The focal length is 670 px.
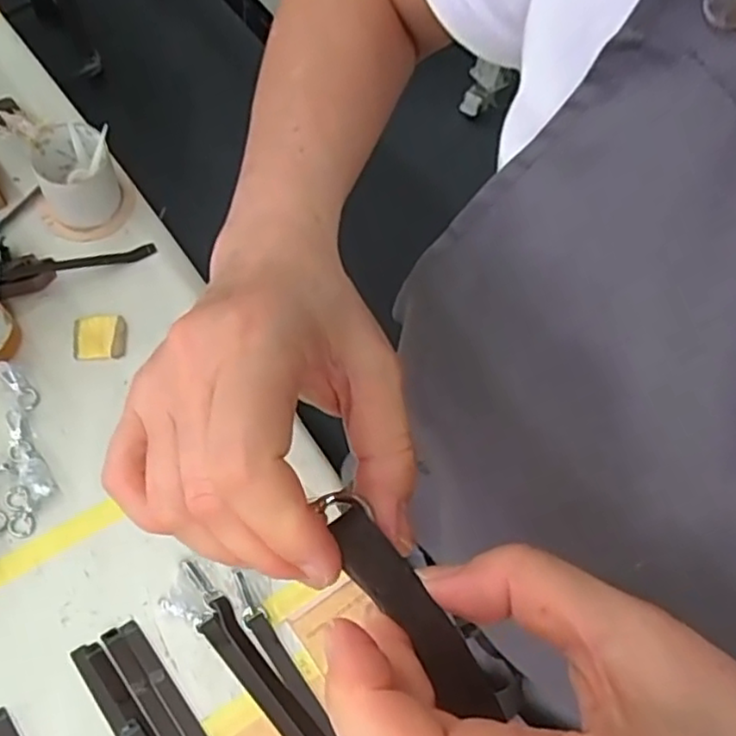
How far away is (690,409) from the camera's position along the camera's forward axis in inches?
8.40

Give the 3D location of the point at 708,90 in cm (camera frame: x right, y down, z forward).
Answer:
(8.4, -6.8, 20.2)

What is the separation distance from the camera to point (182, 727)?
1.612ft

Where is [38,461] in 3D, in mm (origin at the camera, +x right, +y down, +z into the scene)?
(-313, 90, 578)

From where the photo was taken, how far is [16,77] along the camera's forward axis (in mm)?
879

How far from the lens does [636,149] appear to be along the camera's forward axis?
21.8 centimetres

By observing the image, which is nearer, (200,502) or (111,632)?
(200,502)

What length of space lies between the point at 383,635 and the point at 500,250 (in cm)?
14.0

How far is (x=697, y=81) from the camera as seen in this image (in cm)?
20.4

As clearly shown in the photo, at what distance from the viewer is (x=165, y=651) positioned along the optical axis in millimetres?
524

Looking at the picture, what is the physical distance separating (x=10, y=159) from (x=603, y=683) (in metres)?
0.787

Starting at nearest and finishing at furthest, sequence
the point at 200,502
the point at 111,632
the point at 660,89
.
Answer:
the point at 200,502 → the point at 660,89 → the point at 111,632

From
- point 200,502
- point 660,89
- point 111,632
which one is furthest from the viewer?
point 111,632

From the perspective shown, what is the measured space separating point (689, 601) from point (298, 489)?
12.8cm

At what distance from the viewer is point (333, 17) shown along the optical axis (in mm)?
330

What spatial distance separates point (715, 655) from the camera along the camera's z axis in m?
0.173

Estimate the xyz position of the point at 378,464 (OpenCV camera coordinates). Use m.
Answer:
(0.001, 0.033, 0.211)

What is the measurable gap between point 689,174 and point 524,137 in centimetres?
5.4

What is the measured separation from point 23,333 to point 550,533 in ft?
1.990

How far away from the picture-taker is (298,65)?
1.069ft

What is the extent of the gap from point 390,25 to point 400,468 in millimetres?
243
